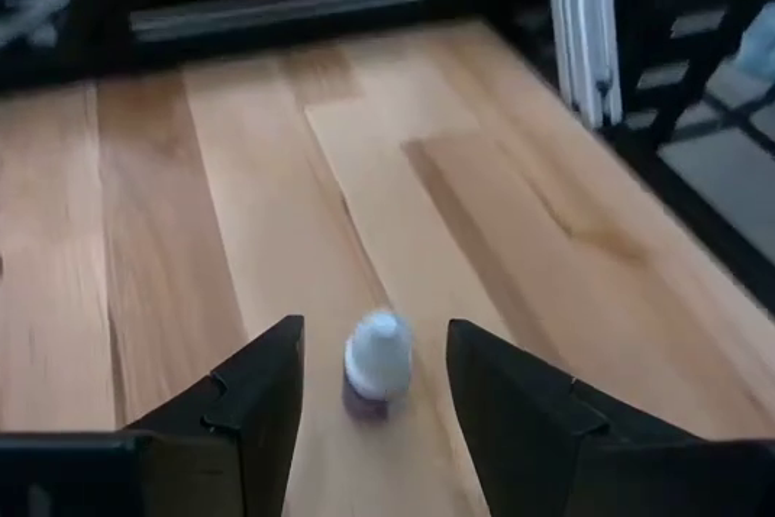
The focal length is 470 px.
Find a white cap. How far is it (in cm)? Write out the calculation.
Position in the image: (378, 345)
Endpoints: (345, 355), (410, 355)
Size in pixels = 410 - 345 = 65 px
Real size ≈ 1.7 cm
Distance from the camera = focal length × real size / size in pixels = 470 × 1.7 / 65 = 12.3 cm
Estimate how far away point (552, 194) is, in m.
0.201
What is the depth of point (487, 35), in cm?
27.3
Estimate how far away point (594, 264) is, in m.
0.180
